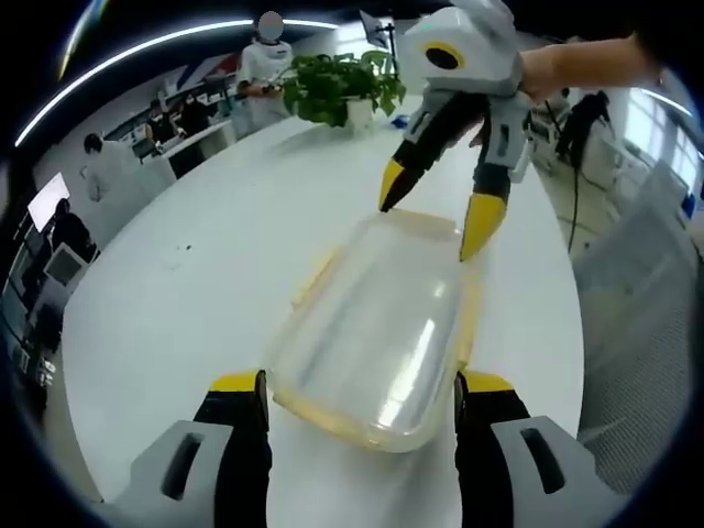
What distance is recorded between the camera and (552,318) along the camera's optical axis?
0.183 m

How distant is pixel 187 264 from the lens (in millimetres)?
305

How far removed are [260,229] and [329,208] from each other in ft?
0.374

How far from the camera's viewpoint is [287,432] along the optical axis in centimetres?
14.8

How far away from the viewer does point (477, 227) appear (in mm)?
136

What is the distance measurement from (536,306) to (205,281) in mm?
416

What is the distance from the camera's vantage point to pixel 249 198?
421 mm

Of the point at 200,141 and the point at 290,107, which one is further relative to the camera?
the point at 200,141

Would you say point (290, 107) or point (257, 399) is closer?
point (257, 399)

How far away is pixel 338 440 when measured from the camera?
143 millimetres

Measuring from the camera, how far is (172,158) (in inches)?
78.52

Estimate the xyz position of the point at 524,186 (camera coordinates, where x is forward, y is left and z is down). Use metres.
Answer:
(0.368, -0.334, -0.158)

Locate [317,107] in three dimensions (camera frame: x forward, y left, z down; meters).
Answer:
(0.563, 0.123, -0.458)

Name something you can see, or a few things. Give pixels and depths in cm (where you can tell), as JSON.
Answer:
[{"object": "tabletop", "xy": [165, 297], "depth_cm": 26.1}, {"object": "container", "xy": [380, 319]}]

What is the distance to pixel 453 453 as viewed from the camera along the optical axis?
123 millimetres

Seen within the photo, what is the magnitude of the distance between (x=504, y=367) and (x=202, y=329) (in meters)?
0.318

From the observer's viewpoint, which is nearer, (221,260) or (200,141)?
(221,260)

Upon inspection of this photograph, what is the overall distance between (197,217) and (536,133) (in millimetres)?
3110
